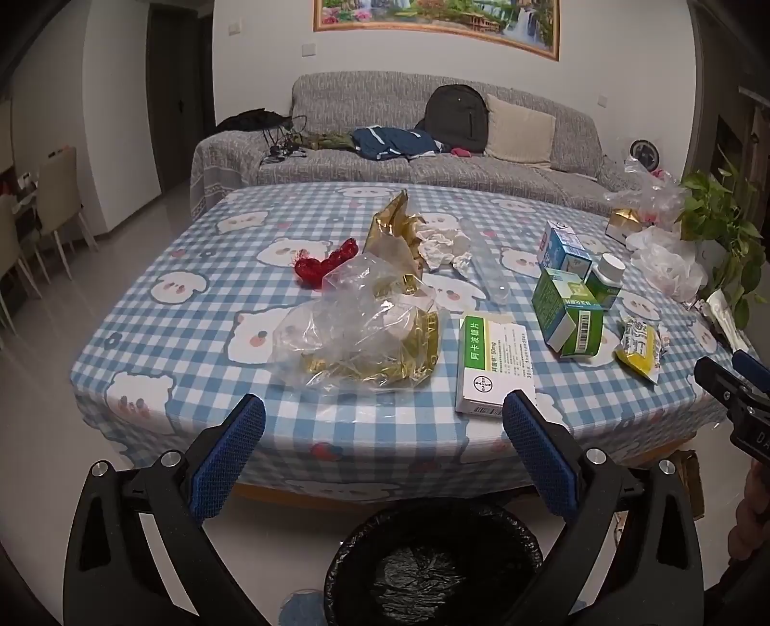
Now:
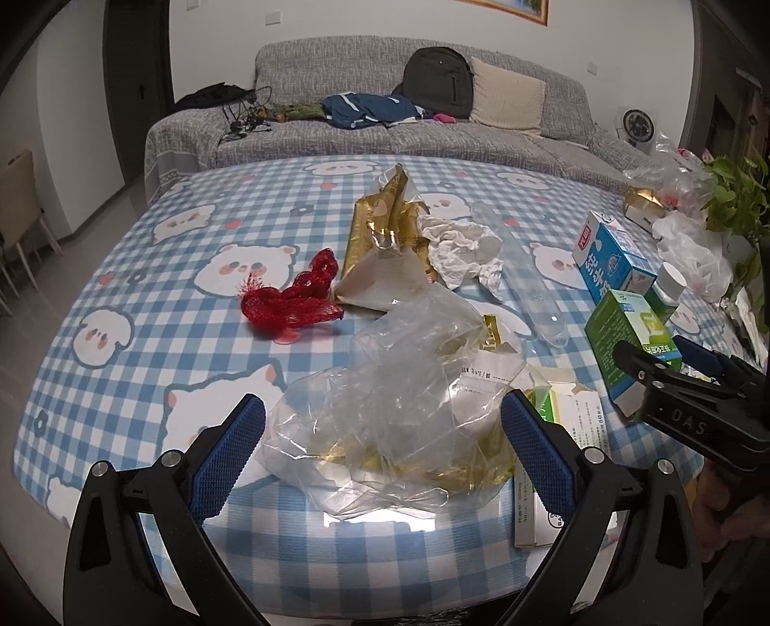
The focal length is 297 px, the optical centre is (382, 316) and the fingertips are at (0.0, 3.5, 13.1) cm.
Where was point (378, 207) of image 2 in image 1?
[384, 212]
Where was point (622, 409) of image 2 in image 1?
[553, 348]
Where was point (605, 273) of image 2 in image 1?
[553, 263]
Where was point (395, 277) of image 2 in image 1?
[390, 253]
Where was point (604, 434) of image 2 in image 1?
[526, 350]
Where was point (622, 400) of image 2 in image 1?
[552, 341]
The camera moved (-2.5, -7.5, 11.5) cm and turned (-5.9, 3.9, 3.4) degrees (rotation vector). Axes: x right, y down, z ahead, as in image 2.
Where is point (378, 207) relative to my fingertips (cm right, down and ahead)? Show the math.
Match in image 1: (384, 212)
Lens distortion: too large to triangulate
Depth by eye: about 19.4 cm
Right of the camera: about -0.2 cm
Down from the camera: about -7.5 cm
From the fingertips = (right, down, depth) - fingertips = (-0.2, -7.5, 19.4) - (0.0, 3.5, 13.1) = (-0.2, -11.0, 6.3) cm
Would the fingertips close on that exact spot? no
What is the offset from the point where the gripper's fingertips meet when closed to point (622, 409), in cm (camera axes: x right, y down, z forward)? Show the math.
Match in image 1: (553, 348)
Lens distortion: too large to triangulate
Depth by eye: about 15.8 cm
Right of the camera: about 17.8 cm
Down from the camera: about 6.9 cm
From the fingertips = (right, down, depth) - fingertips = (17.8, 6.9, 15.8) - (0.0, 3.5, 13.1) = (17.8, 3.4, 2.7) cm
Would the fingertips close on that exact spot? no
